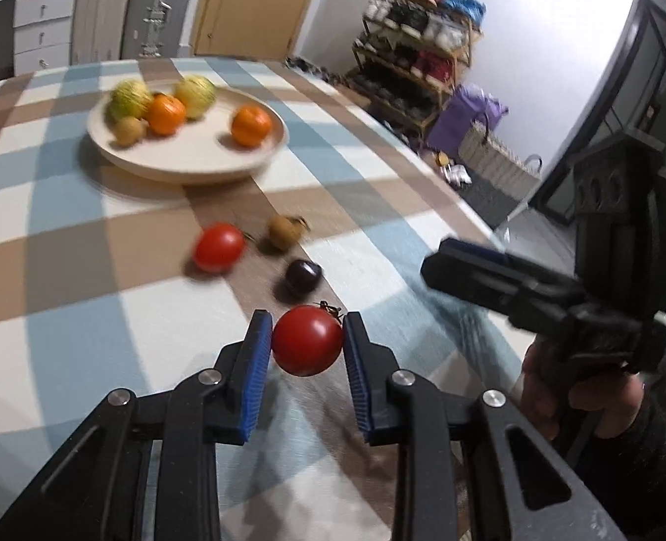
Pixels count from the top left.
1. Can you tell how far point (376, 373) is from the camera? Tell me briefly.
It's roughly 8.4 cm from the lens.
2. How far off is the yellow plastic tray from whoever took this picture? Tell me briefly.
The camera can't see the yellow plastic tray from here.
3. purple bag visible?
yes
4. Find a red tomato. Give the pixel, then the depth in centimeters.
(308, 347), 11.0 cm
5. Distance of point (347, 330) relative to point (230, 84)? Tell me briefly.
Best guess: 50.7 cm.
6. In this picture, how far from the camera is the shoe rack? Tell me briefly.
150.2 cm or so.
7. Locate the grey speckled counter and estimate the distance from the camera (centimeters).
I don't see any grey speckled counter in this image.
